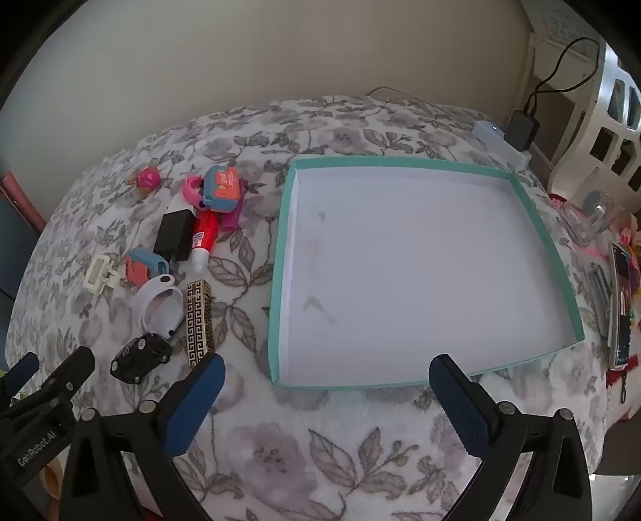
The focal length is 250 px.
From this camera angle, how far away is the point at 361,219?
243 mm

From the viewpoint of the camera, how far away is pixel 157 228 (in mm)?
270

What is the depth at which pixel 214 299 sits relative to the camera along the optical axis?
0.708 ft

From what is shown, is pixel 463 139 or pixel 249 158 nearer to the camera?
pixel 249 158

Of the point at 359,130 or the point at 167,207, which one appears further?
the point at 359,130

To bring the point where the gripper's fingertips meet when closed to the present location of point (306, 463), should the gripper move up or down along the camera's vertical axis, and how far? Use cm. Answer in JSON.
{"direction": "down", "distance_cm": 9.6}

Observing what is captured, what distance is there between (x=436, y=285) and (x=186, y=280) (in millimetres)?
244

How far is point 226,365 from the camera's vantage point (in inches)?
7.33

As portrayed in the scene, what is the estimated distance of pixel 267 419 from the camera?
0.164 meters

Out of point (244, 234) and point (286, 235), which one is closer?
point (286, 235)

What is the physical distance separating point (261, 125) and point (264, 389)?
41.6 cm

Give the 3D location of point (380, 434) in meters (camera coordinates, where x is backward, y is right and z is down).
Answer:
(-0.153, 0.041, 0.111)

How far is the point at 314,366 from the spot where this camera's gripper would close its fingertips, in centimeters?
5.9

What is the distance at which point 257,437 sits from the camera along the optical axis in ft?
0.515

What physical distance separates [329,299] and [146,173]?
35.2 centimetres

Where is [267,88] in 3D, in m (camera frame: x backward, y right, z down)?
(-0.416, -0.129, -0.435)

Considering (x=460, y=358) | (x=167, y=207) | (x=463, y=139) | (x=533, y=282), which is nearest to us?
(x=460, y=358)

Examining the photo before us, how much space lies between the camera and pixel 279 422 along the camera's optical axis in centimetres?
16.2

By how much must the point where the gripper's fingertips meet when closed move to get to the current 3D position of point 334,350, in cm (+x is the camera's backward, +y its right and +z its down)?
(-5.6, 0.6, 1.6)

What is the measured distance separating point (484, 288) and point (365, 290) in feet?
0.385

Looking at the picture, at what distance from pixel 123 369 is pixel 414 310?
0.876 feet

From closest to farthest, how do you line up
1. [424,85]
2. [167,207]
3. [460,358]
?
[460,358], [167,207], [424,85]

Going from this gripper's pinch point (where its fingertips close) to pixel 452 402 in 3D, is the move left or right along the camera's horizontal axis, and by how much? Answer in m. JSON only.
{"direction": "right", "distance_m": 0.047}

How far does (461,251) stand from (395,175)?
121 millimetres

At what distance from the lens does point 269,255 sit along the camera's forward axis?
0.766ft

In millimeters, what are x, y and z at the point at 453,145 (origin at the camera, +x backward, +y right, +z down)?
(-311, 206, -220)

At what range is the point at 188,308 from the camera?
0.645 feet
